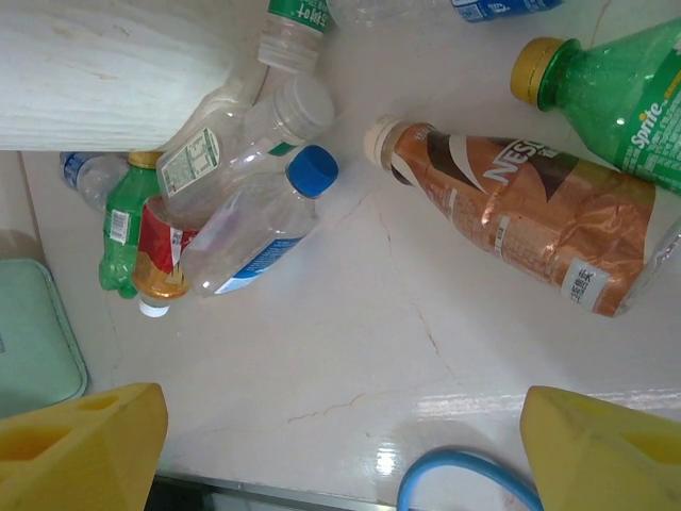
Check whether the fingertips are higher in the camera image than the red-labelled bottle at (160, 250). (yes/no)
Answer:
No.
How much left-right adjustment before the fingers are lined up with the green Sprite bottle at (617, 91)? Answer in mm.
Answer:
106 mm right to line up with the green Sprite bottle at (617, 91).
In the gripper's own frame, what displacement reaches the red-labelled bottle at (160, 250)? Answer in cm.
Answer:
The hand-frame displacement from the fingertips to the red-labelled bottle at (160, 250) is 16.0 cm left, 8.8 cm down and 25.7 cm forward.
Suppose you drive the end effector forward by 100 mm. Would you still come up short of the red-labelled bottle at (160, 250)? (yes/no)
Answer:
yes
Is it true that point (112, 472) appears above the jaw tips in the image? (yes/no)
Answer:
No.
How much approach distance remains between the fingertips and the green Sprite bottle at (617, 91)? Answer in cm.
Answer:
About 10.5 cm.
